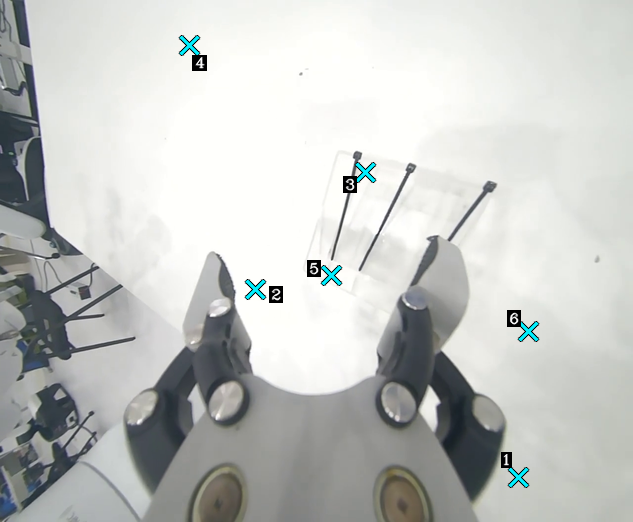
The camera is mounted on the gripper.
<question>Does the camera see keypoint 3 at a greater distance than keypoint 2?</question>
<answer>No</answer>
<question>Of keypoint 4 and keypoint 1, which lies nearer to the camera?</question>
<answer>Keypoint 1</answer>
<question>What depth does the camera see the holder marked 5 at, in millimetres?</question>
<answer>214 mm</answer>
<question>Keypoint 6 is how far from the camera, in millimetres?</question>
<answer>155 mm</answer>
